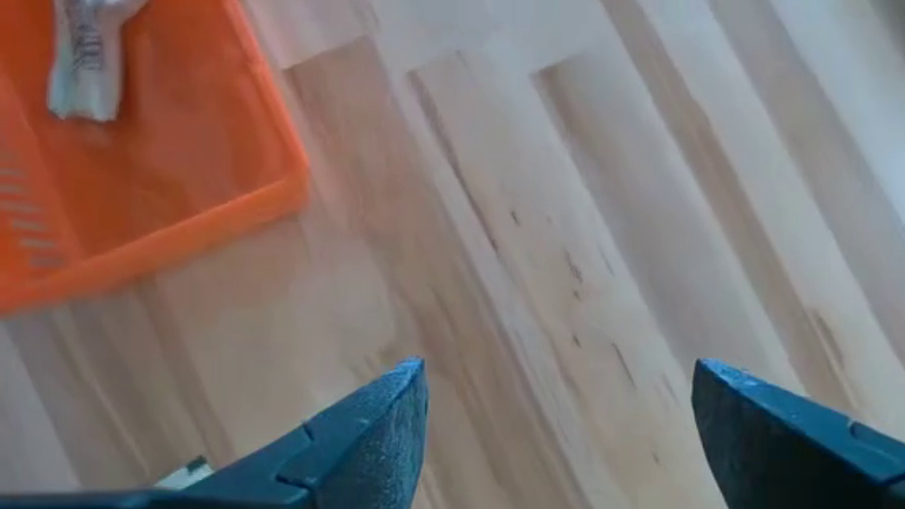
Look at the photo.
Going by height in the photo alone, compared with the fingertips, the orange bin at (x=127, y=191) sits higher.
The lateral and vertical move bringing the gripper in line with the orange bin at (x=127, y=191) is 16.2 cm to the left and 2.1 cm up.
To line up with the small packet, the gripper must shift left.
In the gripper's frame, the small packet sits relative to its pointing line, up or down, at 5.8 cm up.
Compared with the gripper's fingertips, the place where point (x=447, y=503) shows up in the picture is lower.
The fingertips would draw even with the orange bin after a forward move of 10.4 cm.
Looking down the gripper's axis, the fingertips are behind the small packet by 10.5 cm.
